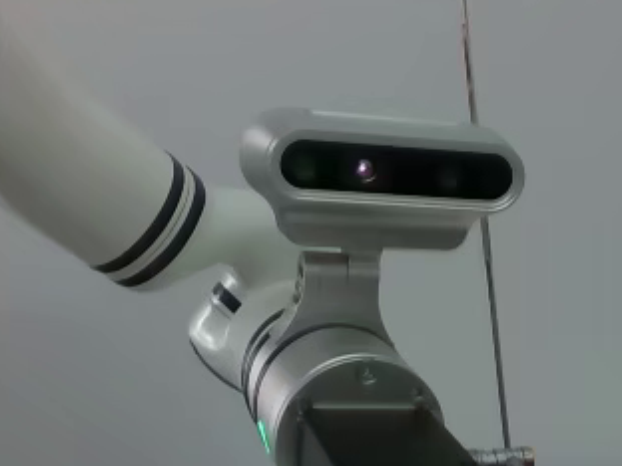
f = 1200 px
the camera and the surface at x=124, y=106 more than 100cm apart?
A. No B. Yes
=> A
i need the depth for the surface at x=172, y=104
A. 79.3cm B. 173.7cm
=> A
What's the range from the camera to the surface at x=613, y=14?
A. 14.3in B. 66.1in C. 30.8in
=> C
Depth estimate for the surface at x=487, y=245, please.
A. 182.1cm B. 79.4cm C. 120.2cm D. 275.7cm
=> B
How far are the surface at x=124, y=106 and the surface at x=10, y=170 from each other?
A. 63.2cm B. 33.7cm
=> B
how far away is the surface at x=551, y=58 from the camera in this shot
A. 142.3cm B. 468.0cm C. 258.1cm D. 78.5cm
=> D
